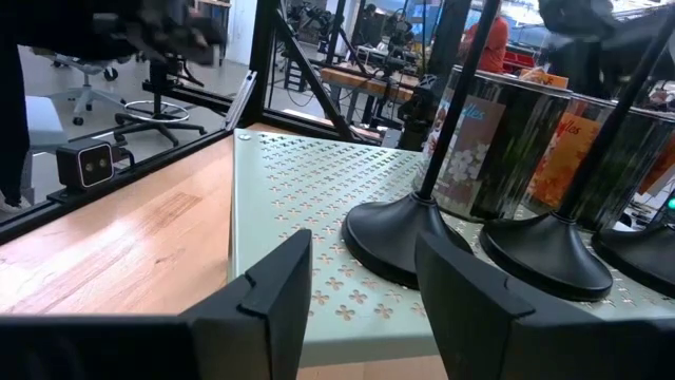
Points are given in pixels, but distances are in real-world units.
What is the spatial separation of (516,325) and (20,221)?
44.6 centimetres

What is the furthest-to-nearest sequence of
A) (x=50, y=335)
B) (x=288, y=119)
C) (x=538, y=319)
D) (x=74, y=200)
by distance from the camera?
(x=288, y=119)
(x=74, y=200)
(x=538, y=319)
(x=50, y=335)

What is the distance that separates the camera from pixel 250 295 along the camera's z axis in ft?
0.215

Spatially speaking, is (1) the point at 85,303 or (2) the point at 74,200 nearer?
(1) the point at 85,303

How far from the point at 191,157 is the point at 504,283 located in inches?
21.66

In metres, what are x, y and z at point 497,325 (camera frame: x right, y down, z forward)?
(0.029, 0.024, 0.062)

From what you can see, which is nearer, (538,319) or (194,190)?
(538,319)

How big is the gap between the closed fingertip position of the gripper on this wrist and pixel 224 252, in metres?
0.288

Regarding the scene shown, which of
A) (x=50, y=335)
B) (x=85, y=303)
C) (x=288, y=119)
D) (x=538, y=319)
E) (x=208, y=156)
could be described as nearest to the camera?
(x=50, y=335)

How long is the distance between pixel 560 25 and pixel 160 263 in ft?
1.903

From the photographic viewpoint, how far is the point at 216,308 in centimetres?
6.1

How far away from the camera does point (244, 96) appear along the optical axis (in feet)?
2.401

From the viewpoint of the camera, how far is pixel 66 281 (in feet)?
0.937

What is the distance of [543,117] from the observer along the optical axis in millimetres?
258

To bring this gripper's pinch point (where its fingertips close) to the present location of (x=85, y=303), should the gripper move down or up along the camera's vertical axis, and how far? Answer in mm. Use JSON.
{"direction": "down", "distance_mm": 71}

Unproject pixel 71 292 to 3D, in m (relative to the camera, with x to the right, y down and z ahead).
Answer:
(-0.217, 0.083, 0.275)

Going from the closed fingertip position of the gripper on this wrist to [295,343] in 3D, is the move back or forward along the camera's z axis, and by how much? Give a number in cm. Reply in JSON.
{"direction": "back", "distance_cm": 2.6}

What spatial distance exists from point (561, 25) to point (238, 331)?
0.582 meters

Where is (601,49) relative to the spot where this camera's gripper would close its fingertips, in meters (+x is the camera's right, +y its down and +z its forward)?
(0.329, -0.201, 0.325)

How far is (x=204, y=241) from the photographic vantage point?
14.54 inches

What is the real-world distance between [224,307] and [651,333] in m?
0.059

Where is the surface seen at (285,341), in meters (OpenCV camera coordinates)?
(-0.011, 0.032, 0.072)

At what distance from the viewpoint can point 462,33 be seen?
0.635 metres

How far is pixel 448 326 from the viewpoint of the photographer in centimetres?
8.2

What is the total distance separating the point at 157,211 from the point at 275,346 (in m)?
0.391

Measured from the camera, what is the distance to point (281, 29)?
2.369 ft

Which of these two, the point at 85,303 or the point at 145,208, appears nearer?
the point at 85,303
